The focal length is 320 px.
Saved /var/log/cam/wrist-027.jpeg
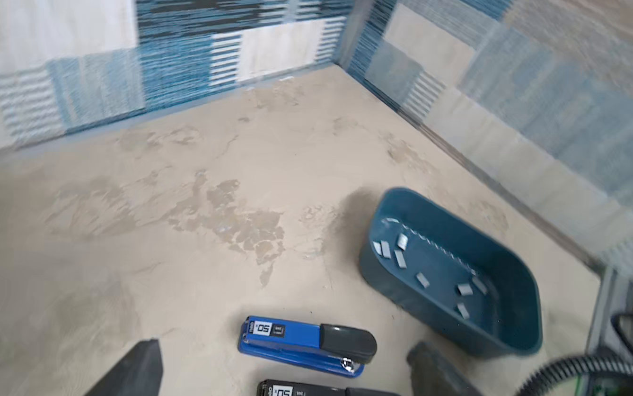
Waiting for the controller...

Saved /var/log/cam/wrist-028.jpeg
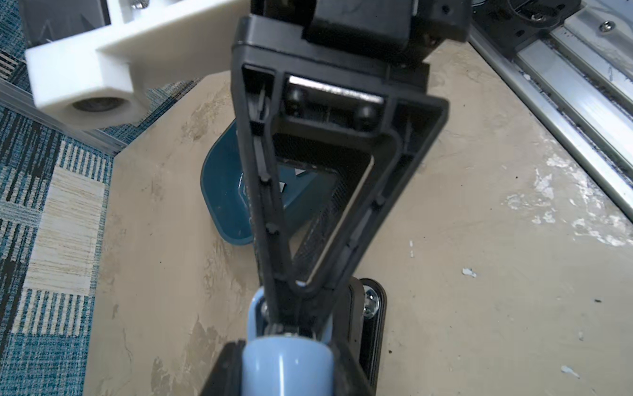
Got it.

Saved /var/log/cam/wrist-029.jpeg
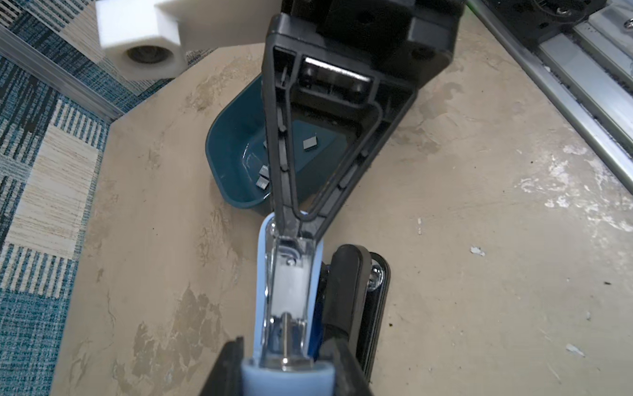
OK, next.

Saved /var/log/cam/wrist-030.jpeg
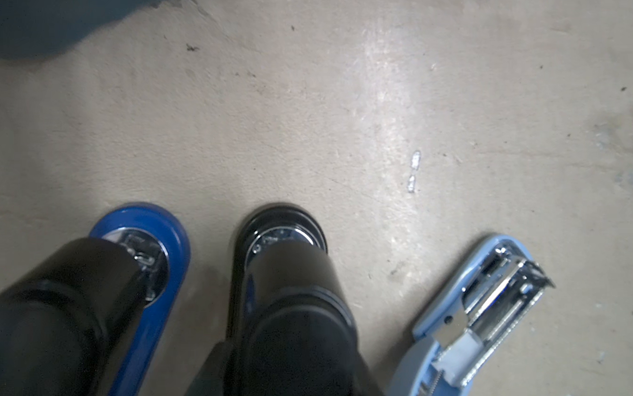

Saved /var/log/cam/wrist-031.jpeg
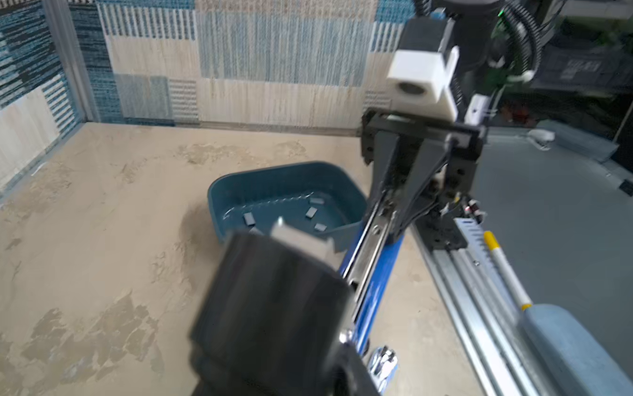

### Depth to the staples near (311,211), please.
57.5 cm

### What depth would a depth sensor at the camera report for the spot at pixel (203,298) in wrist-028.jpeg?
43.3 cm

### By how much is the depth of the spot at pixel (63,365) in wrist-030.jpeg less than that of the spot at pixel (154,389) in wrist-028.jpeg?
36.0 cm

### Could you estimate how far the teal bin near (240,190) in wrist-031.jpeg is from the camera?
54.4 cm

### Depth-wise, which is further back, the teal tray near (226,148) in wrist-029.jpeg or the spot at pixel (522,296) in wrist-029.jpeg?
the teal tray near (226,148) in wrist-029.jpeg

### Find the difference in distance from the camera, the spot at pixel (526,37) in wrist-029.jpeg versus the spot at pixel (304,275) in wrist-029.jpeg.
20.2 cm

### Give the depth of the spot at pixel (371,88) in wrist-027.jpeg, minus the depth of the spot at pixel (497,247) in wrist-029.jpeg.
61.8 cm

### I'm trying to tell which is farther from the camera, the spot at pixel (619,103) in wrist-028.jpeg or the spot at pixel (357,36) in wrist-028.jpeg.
the spot at pixel (619,103) in wrist-028.jpeg

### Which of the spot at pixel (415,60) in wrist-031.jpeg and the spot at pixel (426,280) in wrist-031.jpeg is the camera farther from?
the spot at pixel (426,280) in wrist-031.jpeg

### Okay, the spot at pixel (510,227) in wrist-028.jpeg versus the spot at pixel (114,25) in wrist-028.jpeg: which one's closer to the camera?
the spot at pixel (114,25) in wrist-028.jpeg

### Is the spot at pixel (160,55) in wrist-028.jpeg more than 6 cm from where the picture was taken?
yes

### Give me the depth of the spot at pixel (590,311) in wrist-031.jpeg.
50.8 cm

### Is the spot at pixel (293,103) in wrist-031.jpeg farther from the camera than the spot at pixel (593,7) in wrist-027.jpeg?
yes

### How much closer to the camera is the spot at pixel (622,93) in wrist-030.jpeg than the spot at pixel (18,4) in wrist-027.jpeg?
17.6 cm

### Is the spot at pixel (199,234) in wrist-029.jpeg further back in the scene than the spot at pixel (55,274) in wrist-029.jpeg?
no

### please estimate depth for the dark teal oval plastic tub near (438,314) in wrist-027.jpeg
43.4 cm

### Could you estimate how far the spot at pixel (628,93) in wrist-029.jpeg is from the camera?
29.0 cm

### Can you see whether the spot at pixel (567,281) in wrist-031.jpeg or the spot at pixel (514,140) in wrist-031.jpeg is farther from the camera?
the spot at pixel (514,140) in wrist-031.jpeg

